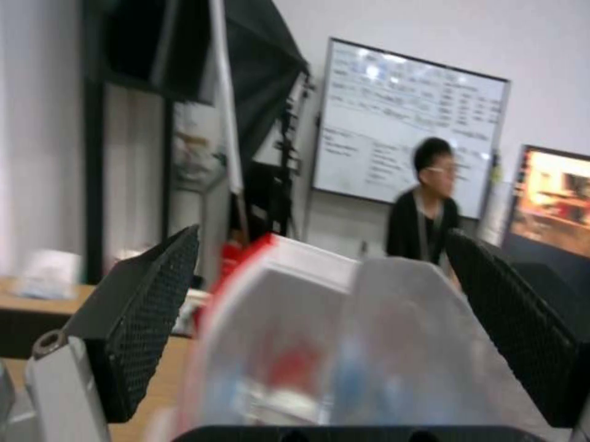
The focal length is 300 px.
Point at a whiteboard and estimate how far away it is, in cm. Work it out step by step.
Position in the image: (388, 100)
Endpoints: (322, 113), (493, 147)
Apparent size = √((493 − 322)² + (147 − 113)²) = 174 px
True size ≈ 146.1 cm
Depth = focal length × true size / apparent size = 300 × 146.1 / 174 = 251.9 cm
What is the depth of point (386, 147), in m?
2.409
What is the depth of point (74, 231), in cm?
78.5
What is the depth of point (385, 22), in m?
2.316
